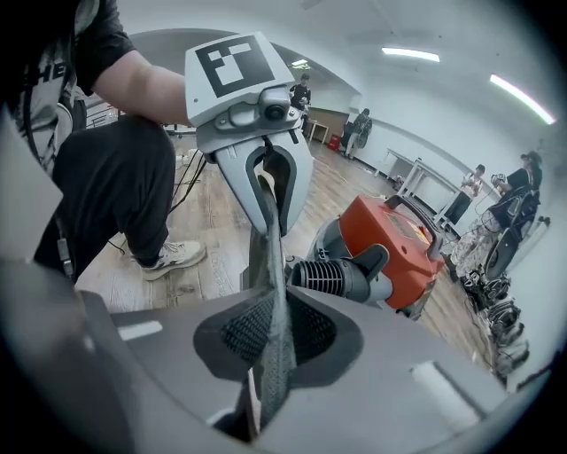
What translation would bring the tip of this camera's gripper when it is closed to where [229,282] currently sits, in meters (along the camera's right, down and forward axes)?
(-0.199, 0.175, 0.355)

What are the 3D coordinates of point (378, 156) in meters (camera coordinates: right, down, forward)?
(2.979, -2.075, 3.440)

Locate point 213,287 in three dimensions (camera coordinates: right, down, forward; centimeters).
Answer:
(-25.9, 24.1, 43.0)

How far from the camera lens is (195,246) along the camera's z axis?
47.1 centimetres

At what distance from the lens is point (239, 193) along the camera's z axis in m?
0.13

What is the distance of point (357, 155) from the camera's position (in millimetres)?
4056

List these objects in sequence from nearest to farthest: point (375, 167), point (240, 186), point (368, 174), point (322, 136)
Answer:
1. point (240, 186)
2. point (368, 174)
3. point (375, 167)
4. point (322, 136)

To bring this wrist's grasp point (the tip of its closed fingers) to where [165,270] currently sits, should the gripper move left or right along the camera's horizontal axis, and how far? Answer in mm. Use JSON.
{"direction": "left", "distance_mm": 443}

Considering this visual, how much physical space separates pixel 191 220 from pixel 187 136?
2.30 m

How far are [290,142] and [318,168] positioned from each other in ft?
6.28

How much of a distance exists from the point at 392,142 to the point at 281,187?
482.7 centimetres

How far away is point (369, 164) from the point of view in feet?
12.37

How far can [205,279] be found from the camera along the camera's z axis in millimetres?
441

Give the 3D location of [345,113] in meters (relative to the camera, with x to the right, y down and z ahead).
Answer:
(2.203, -3.901, 3.720)

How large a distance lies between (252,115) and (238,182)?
0.07m

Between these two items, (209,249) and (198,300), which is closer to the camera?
(198,300)

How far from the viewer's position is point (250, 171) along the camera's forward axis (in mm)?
133

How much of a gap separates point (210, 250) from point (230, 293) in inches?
8.44

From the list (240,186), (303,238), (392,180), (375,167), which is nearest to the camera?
(240,186)

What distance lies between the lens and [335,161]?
266.2cm

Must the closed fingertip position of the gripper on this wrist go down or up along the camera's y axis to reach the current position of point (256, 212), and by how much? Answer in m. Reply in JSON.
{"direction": "up", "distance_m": 0.064}

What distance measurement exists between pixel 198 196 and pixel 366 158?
4.91 metres

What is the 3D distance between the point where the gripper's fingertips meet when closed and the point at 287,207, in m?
0.08

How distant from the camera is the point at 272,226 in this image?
0.479ft

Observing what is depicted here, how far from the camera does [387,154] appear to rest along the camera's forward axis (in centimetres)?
251.6

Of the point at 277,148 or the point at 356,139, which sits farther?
the point at 356,139
